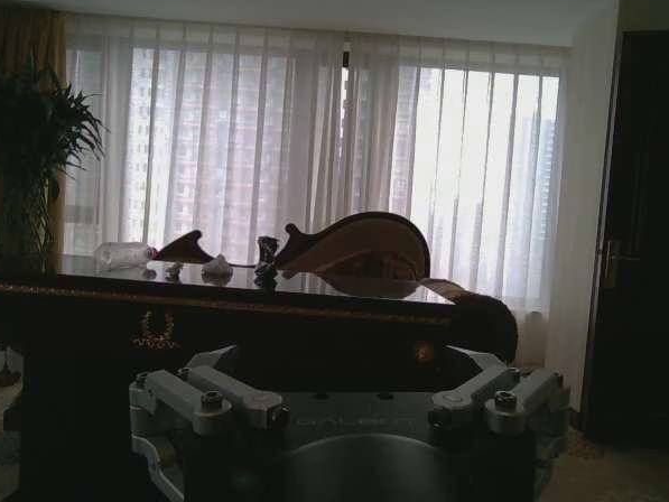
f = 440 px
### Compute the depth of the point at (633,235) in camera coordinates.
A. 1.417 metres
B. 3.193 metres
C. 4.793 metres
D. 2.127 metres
D

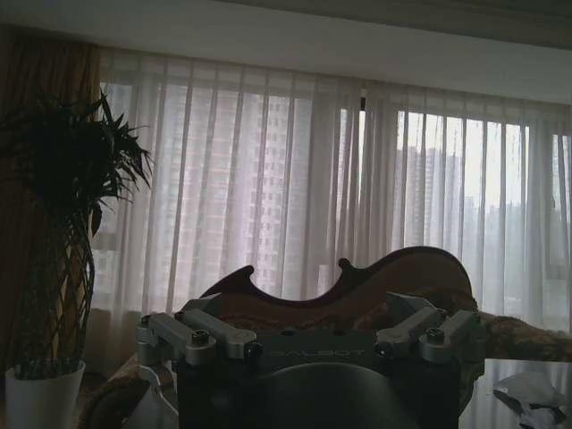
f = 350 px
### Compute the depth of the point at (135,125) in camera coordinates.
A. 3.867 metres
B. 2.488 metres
B

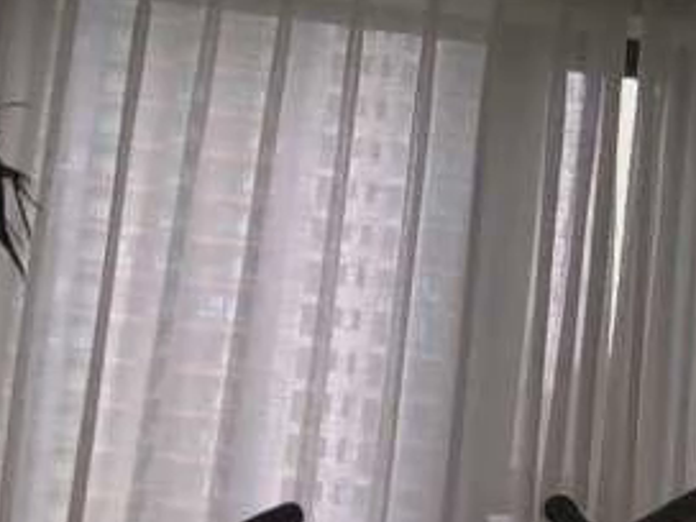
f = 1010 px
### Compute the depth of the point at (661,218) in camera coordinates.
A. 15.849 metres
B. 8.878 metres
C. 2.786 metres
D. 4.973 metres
C

